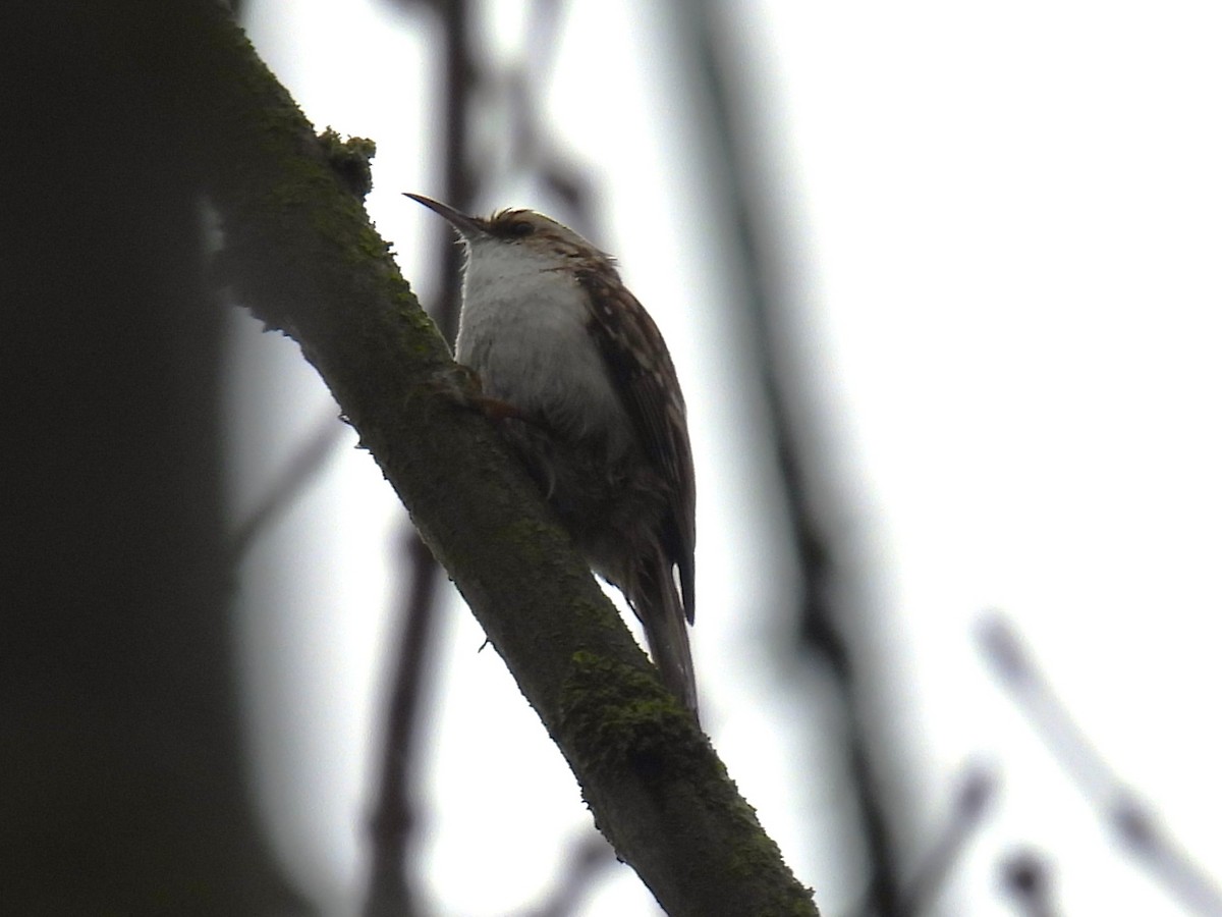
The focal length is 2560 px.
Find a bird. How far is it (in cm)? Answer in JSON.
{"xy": [586, 410], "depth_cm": 48.5}
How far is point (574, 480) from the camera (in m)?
0.475
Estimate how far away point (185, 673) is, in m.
0.262
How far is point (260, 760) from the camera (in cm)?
26.2
